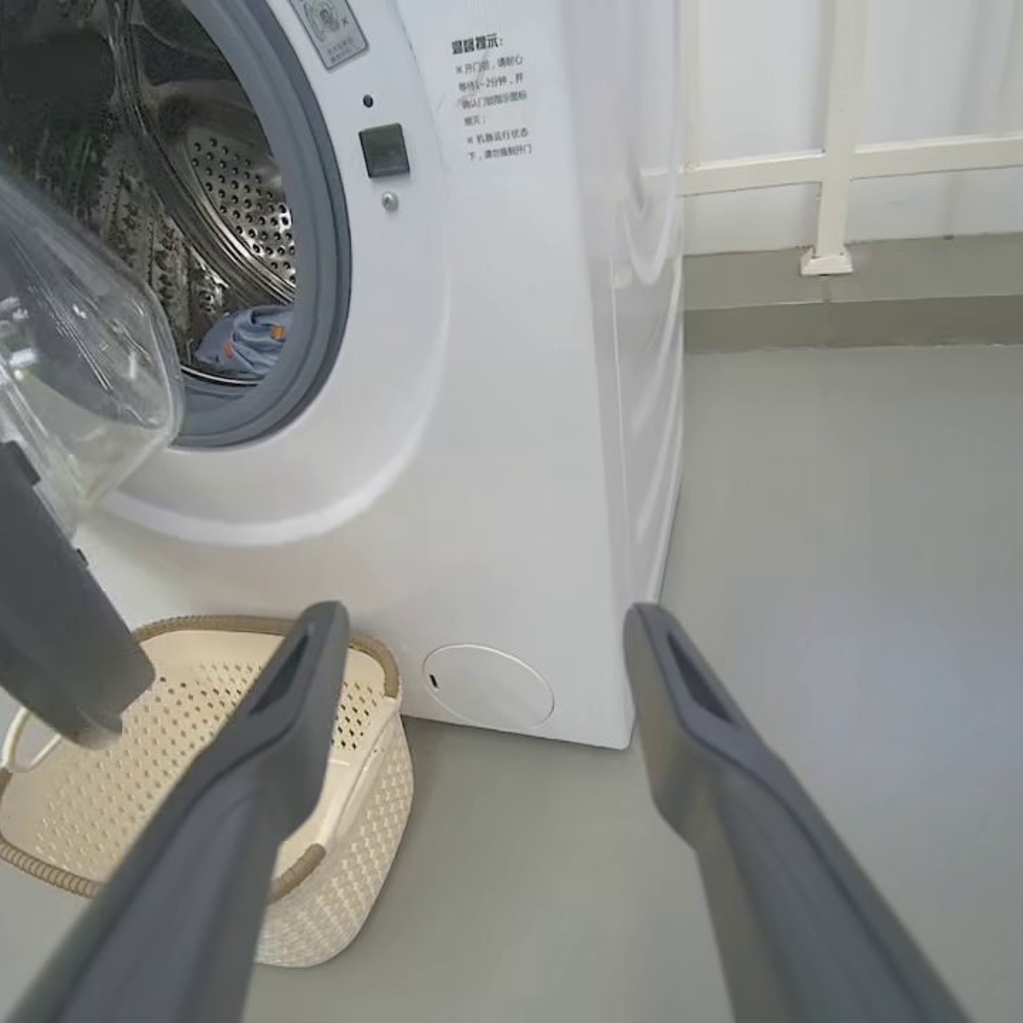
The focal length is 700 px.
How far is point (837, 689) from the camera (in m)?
0.573
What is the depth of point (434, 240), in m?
0.348
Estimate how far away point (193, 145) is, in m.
0.660
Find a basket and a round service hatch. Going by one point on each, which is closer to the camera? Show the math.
Basket: at (139, 770), depth ~ 59.8 cm
Round service hatch: at (488, 686), depth ~ 54.1 cm
Comparison: 54.1 < 59.8
Closer to the camera: round service hatch
